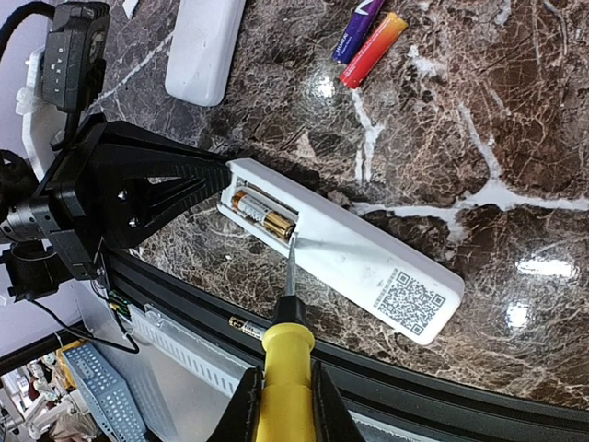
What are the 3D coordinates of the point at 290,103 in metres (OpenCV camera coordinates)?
(0.003, -0.067, 0.170)

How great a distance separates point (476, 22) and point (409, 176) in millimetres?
82

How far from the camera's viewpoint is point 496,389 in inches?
5.37

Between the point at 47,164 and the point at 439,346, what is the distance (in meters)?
0.24

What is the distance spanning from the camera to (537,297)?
117 millimetres

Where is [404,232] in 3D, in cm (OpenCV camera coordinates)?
(6.0, 0.6, 15.2)

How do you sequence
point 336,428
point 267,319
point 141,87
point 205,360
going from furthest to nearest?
point 205,360
point 141,87
point 267,319
point 336,428

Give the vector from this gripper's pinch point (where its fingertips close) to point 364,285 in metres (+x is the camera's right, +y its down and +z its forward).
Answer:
(0.038, -0.021, 0.055)

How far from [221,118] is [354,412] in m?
0.23

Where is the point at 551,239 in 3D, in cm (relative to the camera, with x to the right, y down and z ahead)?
(12.1, 0.8, 10.8)

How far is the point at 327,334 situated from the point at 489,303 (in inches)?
4.16

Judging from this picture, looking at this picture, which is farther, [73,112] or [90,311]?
[90,311]

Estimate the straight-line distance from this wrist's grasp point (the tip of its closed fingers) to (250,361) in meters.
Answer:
0.18

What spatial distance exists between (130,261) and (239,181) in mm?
244

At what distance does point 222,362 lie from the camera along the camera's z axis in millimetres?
279

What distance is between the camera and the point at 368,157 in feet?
0.50

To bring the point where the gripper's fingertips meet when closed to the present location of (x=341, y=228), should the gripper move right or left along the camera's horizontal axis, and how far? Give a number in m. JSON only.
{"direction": "right", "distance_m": 0.026}

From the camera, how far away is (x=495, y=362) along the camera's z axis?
0.14m

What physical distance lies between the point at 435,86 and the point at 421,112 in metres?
0.01

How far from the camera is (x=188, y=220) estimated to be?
0.26 meters

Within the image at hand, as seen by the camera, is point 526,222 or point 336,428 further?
point 526,222

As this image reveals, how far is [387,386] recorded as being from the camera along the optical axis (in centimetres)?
18.0

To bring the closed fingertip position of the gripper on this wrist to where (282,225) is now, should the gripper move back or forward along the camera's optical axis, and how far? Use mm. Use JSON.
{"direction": "forward", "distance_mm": 78}

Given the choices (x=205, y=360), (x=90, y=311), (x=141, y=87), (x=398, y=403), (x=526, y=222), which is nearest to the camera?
(x=526, y=222)

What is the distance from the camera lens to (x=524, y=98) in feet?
0.33

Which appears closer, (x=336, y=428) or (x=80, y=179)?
(x=336, y=428)

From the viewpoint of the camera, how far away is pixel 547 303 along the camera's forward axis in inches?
4.48
